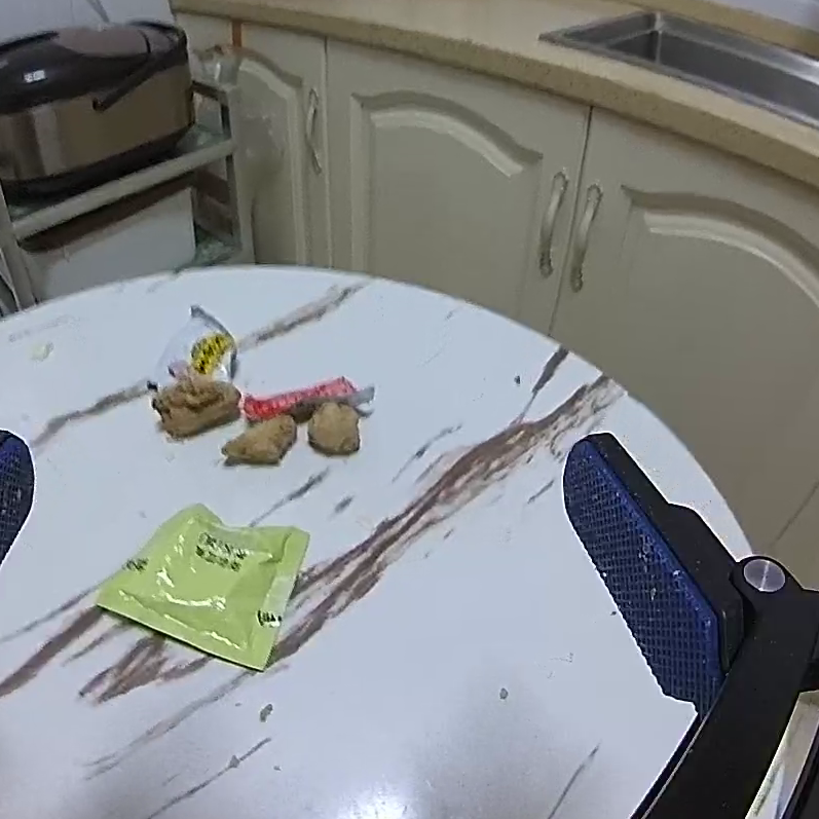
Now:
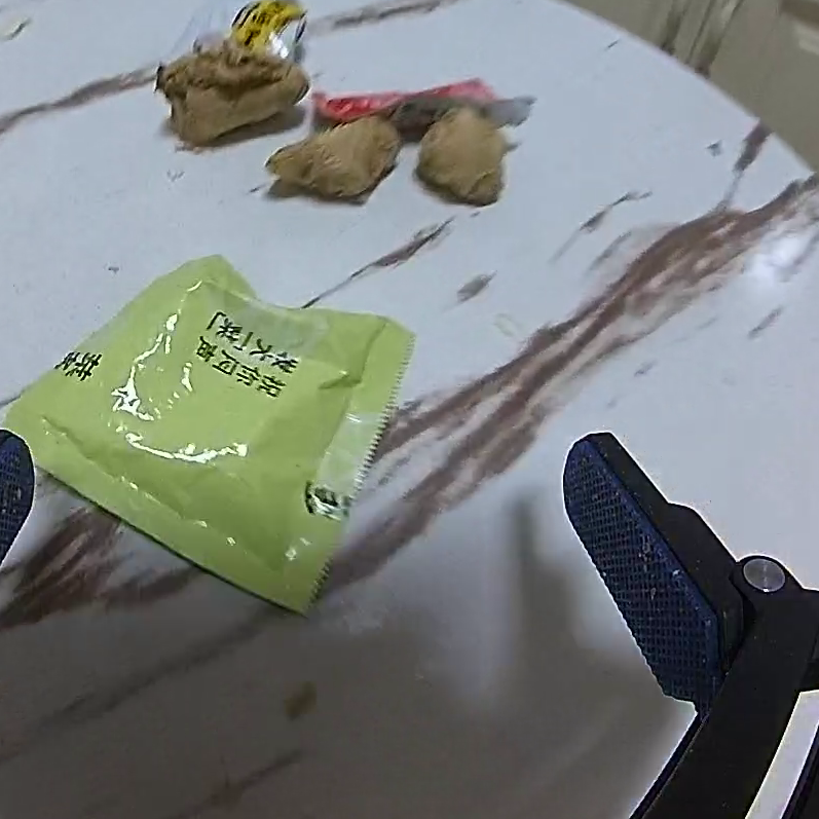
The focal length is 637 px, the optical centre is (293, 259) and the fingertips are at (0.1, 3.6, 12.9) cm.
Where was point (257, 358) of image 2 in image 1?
[226, 553]
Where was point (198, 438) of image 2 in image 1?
[201, 594]
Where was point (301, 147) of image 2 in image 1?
[239, 439]
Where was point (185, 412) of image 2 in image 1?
[192, 582]
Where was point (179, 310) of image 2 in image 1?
[184, 533]
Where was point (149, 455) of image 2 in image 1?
[176, 604]
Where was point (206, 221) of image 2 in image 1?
[190, 484]
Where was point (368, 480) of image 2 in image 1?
[290, 607]
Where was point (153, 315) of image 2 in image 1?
[171, 537]
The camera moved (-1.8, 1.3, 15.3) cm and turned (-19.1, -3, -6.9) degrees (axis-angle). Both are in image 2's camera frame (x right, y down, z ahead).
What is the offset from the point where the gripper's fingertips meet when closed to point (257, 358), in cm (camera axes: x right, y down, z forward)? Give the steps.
Same point in image 1: (226, 553)
Lens distortion: too large to triangulate
Estimated depth ≈ 15.3 cm
Right of the camera = (x − centre x) × depth ÷ focal length = (257 − 293) × 15.3 ÷ 637 = -0.9 cm
Down from the camera = (y − centre y) × depth ÷ focal length = (358 − 259) × 15.3 ÷ 637 = 2.4 cm
From the fingertips = (right, down, depth) − fingertips = (-0.9, 2.4, 15.3) − (0.1, 3.6, 12.9) = (-1.0, -1.2, 2.4) cm
Would closing now pinch that exact spot? no
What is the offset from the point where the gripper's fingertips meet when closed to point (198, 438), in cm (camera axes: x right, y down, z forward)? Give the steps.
Same point in image 1: (201, 594)
Lens distortion: too large to triangulate
Estimated depth ≈ 14.0 cm
Right of the camera ≈ -2.2 cm
Down from the camera ≈ 4.1 cm
From the fingertips = (right, down, depth) − fingertips = (-2.2, 4.1, 14.0) − (0.1, 3.6, 12.9) = (-2.3, 0.5, 1.1) cm
Would closing now pinch that exact spot? maybe
